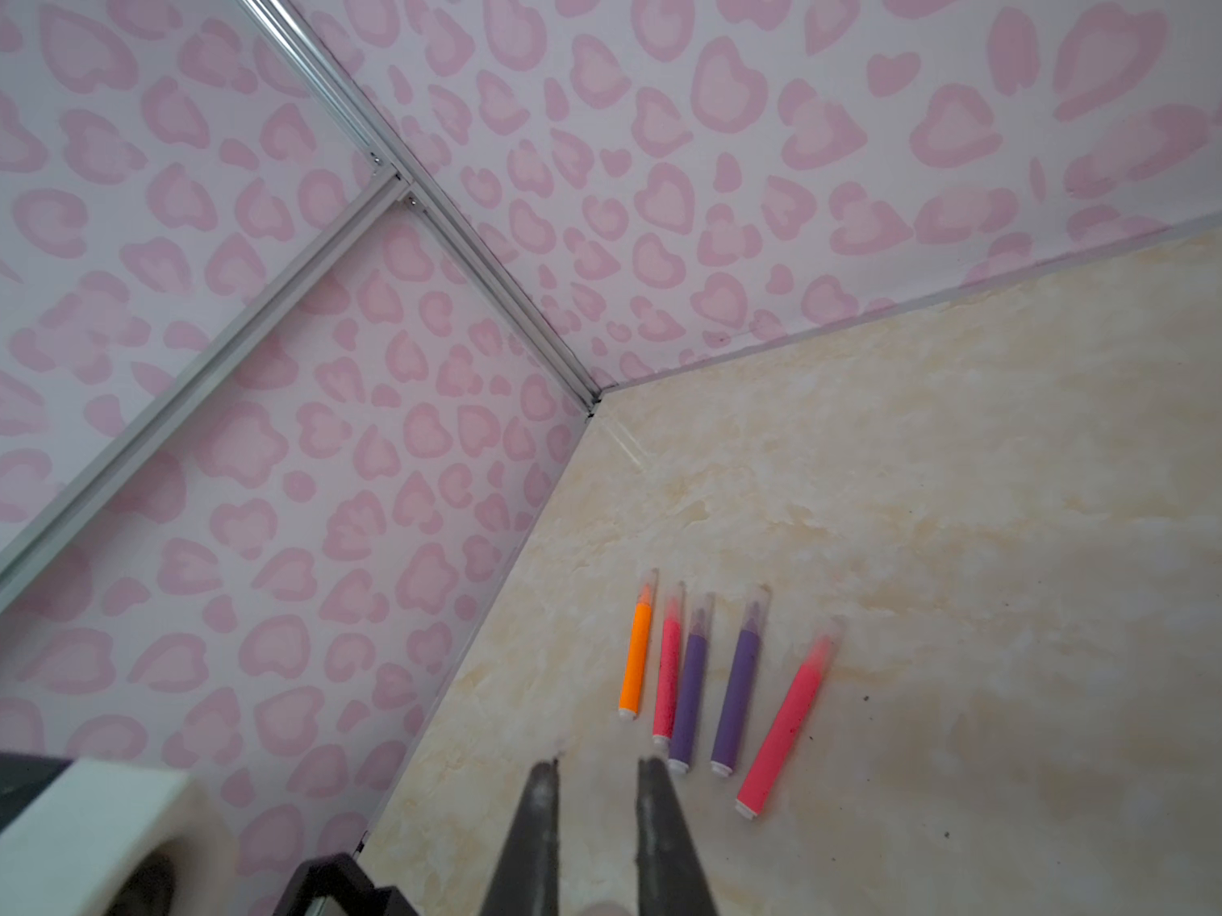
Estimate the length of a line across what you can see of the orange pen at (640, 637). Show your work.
Actual size ≈ 13.5 cm
Opposite edges: (627, 718), (651, 570)
Apparent size = √((651 - 627)² + (718 - 570)²) = 150 px
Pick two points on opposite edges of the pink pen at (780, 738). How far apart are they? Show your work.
Actual size ≈ 13.9 cm
Opposite edges: (743, 815), (838, 619)
Apparent size = √((838 - 743)² + (815 - 619)²) = 218 px
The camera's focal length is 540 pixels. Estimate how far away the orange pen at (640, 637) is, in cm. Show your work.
Depth = focal length · actual size / apparent size = 540 · 13.5 / 150 = 48.6 cm
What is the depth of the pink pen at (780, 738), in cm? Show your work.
Depth = focal length · actual size / apparent size = 540 · 13.9 / 218 = 34.4 cm
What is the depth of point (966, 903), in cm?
26.1
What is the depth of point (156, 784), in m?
0.086
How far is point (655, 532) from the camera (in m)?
0.574
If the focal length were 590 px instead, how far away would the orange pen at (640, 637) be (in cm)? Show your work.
Depth = focal length · actual size / apparent size = 590 · 13.5 / 150 = 53.1 cm
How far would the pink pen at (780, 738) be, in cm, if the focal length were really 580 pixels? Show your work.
Depth = focal length · actual size / apparent size = 580 · 13.9 / 218 = 37.0 cm
